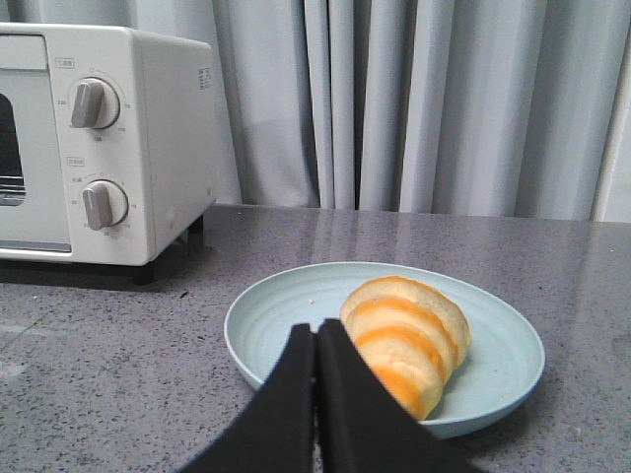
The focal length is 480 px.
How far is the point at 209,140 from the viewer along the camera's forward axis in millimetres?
527

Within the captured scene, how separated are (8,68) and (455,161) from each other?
0.541 m

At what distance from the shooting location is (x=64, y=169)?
36.9cm

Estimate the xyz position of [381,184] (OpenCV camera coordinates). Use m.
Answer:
(0.088, -0.059, 0.686)

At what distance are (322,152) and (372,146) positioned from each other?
0.069 m

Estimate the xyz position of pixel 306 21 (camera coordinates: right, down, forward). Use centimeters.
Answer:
(-1.7, -26.3, 62.3)

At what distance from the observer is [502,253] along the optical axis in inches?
20.83

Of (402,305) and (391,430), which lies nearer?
(391,430)

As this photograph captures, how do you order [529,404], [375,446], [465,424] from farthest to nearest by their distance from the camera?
[529,404] → [465,424] → [375,446]

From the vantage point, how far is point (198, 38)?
0.638 metres

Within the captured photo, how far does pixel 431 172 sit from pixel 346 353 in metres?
0.615

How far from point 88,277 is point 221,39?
0.380 meters

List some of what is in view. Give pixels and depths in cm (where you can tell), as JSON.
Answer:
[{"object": "pale green plate", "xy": [287, 319]}, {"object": "bread", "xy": [409, 340], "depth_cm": 27.0}, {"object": "oven", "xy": [149, 148], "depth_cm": 37.5}]

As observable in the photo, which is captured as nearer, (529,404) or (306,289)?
(529,404)

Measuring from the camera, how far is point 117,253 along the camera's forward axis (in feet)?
1.269

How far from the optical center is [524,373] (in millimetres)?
290

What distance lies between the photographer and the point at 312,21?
619mm

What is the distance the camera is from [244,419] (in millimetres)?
74
